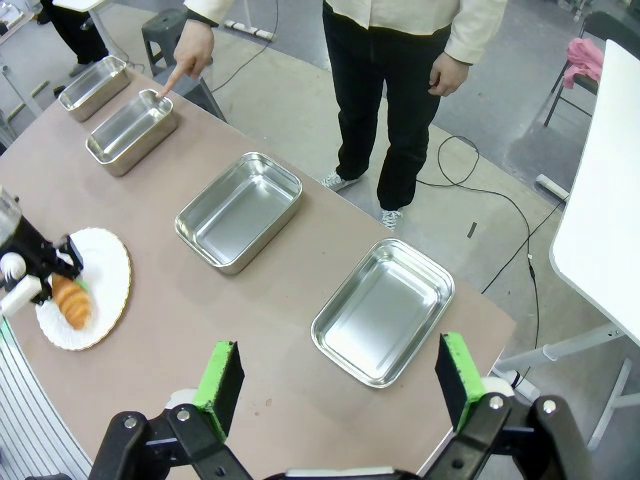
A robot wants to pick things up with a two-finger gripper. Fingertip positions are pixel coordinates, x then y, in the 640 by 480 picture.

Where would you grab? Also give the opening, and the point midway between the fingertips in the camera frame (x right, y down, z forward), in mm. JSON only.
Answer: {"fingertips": [[257, 230], [282, 247]], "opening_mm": 49, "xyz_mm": [-77, -13, 538]}

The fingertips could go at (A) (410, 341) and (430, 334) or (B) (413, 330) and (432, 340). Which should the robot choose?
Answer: B

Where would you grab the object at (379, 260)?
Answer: [[336, 279], [363, 293]]

